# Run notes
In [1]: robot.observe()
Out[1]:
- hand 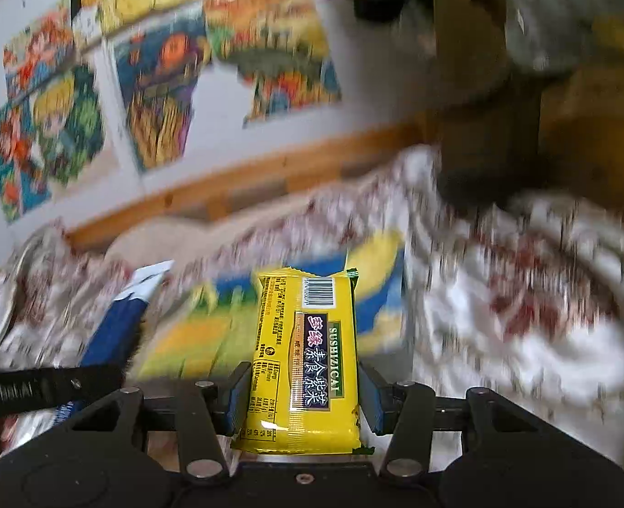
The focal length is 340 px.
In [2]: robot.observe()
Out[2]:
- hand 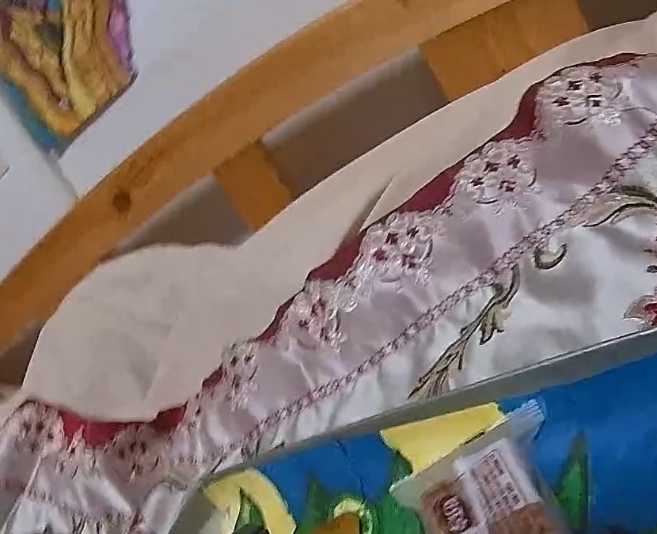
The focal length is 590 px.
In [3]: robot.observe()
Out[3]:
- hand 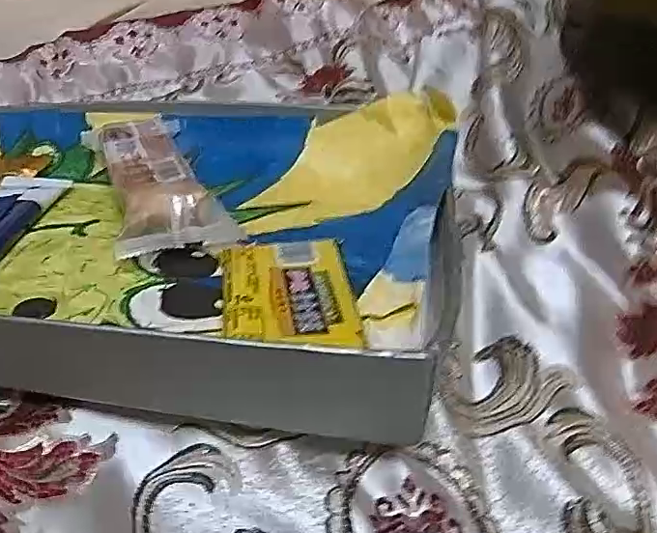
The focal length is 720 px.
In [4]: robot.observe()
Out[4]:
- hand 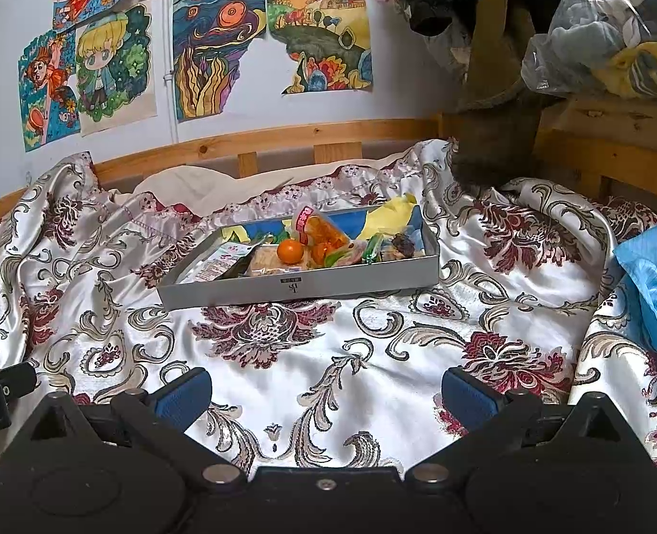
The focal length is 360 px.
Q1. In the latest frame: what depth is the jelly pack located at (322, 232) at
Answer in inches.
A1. about 18.4 inches

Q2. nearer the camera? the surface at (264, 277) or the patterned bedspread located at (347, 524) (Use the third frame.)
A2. the patterned bedspread located at (347, 524)

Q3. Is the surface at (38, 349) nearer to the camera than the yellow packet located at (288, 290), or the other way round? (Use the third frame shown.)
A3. the surface at (38, 349)

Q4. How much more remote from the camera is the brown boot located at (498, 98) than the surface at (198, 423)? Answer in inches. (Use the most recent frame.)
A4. about 7.3 inches

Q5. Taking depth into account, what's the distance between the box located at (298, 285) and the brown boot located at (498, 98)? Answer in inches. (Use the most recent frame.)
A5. about 15.4 inches

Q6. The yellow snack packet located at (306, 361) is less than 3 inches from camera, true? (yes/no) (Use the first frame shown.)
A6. no

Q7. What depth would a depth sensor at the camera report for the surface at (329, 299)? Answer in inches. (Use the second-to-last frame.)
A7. about 10.8 inches

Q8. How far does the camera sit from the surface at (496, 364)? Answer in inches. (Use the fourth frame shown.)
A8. about 10.6 inches

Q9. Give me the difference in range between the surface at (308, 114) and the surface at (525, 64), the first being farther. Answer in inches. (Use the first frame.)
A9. about 21.0 inches

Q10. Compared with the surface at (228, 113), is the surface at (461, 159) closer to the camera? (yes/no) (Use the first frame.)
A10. yes

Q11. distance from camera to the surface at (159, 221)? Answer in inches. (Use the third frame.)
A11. about 12.6 inches

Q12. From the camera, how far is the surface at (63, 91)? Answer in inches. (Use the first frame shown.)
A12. about 26.6 inches

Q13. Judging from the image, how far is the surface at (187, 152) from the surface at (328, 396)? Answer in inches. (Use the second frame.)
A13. about 9.8 inches

